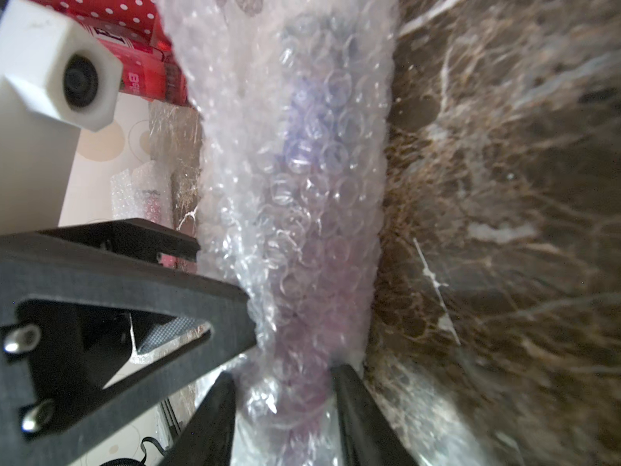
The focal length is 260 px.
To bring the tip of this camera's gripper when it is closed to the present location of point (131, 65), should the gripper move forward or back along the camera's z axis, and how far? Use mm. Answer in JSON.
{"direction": "forward", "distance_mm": 167}

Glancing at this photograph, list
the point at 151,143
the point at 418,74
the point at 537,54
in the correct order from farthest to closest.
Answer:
1. the point at 151,143
2. the point at 418,74
3. the point at 537,54

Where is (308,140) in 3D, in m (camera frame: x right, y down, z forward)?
(-0.001, -0.027, 0.083)

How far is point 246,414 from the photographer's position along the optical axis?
8.4 cm

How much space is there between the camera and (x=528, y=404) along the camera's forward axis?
78 mm

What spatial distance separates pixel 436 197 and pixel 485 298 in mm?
33

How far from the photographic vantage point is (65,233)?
0.312 feet

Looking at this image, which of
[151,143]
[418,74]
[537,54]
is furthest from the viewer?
[151,143]

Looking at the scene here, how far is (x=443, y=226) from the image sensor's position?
0.303ft

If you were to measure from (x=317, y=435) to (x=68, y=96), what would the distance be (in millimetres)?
137

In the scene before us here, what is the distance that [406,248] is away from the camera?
0.102 metres

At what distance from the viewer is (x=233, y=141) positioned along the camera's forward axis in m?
0.084

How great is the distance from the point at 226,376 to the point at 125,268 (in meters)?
0.045

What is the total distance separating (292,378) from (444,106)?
97 millimetres

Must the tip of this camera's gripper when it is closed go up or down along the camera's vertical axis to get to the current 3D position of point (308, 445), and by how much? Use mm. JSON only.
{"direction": "down", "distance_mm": 17}

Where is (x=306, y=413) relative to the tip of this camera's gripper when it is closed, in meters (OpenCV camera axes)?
(0.007, 0.005, -0.008)

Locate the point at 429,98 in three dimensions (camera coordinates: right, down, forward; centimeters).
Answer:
(4.0, -4.3, 9.4)

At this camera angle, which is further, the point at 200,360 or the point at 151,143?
the point at 151,143

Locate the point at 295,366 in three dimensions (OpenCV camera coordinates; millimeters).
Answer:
(-5, 40, 85)

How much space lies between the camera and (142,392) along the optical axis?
0.074 m

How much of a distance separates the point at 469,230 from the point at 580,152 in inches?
1.14

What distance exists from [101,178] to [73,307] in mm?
621

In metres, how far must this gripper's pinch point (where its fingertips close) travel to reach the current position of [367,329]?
0.038

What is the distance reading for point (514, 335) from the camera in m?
0.079

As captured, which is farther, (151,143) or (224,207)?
(151,143)

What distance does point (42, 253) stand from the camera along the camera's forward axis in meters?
0.063

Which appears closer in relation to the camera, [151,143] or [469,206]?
[469,206]
